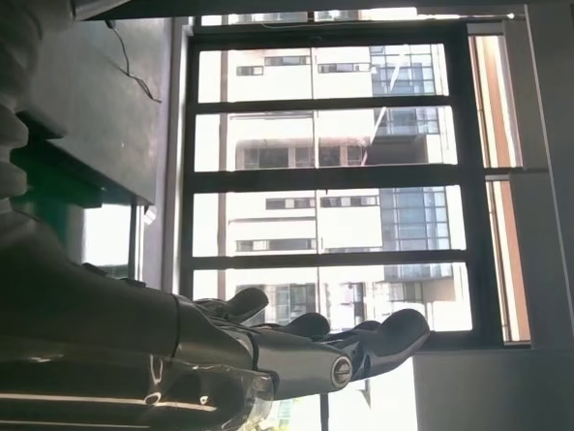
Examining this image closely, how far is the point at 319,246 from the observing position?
2.642 meters

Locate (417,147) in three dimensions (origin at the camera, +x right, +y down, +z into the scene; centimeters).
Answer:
(85.5, -44.3, 266.9)

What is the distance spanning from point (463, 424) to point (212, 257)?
5.711 feet

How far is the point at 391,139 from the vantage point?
2708mm

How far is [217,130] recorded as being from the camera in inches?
112.40

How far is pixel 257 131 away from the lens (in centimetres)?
282.9

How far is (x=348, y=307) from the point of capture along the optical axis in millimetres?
2543

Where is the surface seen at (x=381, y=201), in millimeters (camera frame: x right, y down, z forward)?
(610, -88, 2638)

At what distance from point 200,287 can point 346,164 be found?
121.7cm

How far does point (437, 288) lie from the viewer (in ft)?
8.125

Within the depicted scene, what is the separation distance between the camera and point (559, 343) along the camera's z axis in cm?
222.5

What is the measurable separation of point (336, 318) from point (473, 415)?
0.912 metres

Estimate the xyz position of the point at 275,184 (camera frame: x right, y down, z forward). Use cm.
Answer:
(-7.1, -20.4, 275.0)

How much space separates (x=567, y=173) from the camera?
2.322m

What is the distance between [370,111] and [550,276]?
1.499 meters

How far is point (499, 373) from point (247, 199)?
1812 millimetres

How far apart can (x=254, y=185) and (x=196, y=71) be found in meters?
0.945

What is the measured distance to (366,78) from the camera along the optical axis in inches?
110.79
